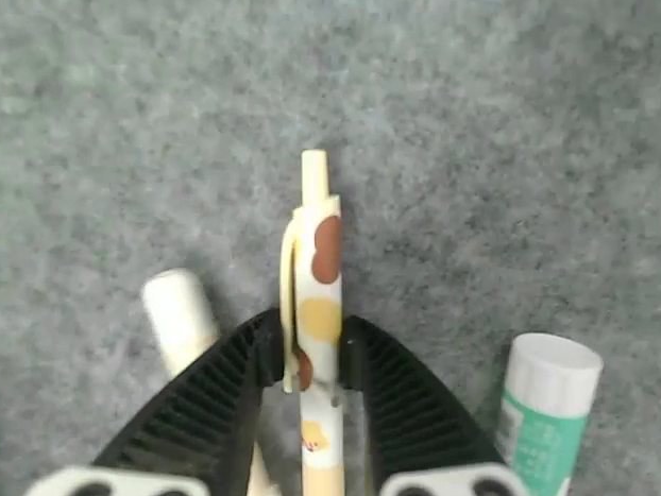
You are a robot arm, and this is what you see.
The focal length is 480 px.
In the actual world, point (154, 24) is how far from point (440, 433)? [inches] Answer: Around 4.0 inches
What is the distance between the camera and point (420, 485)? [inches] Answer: Around 2.8 inches
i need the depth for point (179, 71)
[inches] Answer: Around 4.2 inches
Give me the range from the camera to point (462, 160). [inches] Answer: Around 4.5 inches
